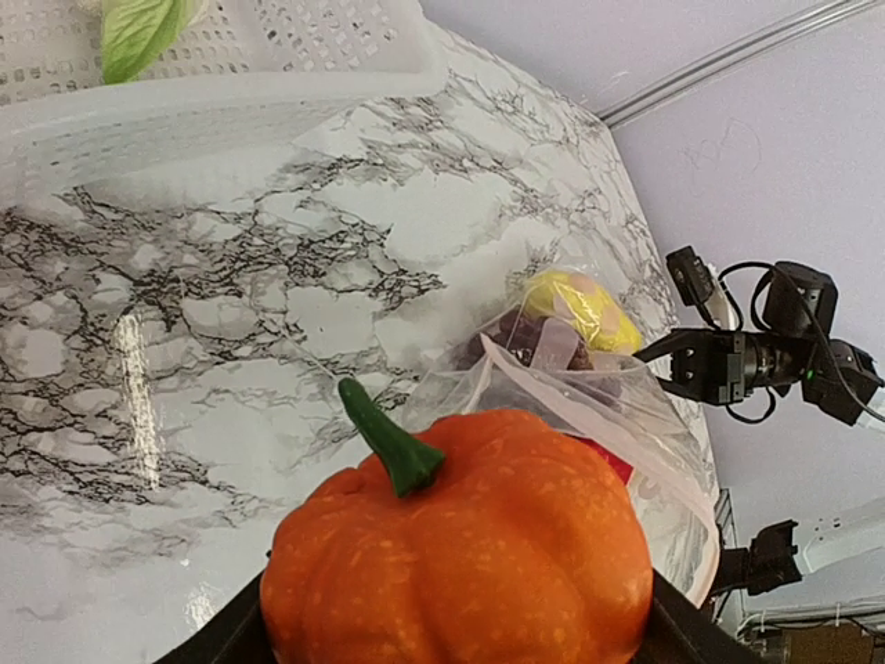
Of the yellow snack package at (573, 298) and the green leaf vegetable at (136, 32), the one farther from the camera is the yellow snack package.
